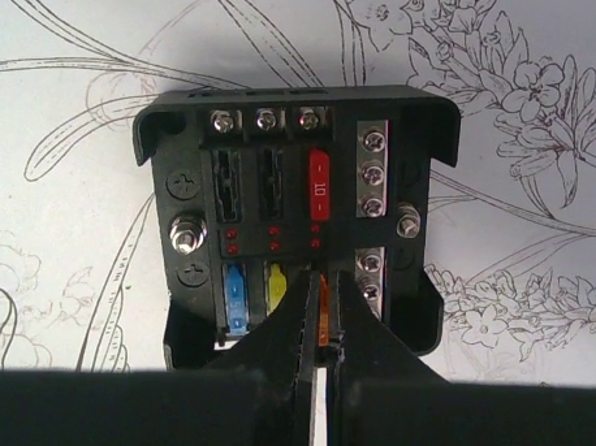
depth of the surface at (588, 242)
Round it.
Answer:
20cm
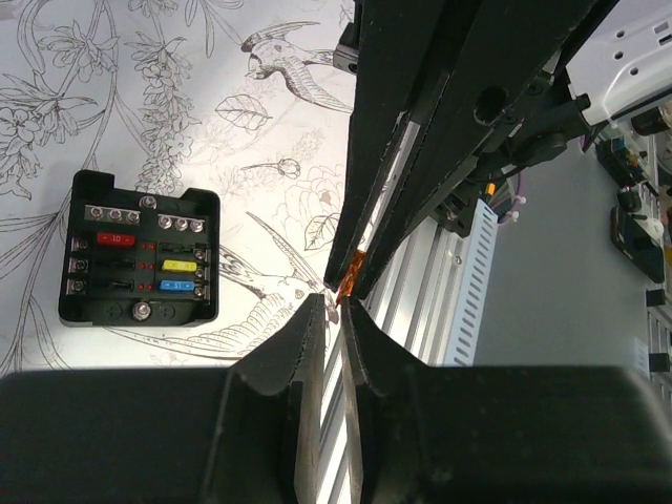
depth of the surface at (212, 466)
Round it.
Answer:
4cm
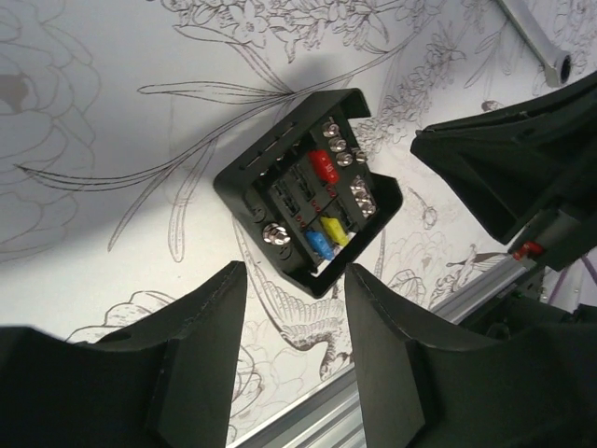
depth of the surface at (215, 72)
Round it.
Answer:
18cm
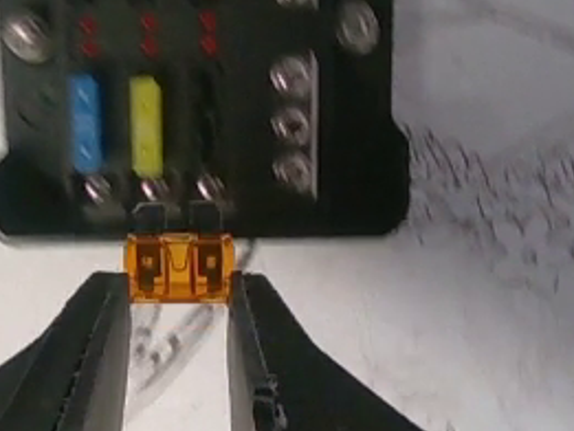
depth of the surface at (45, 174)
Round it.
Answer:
19cm
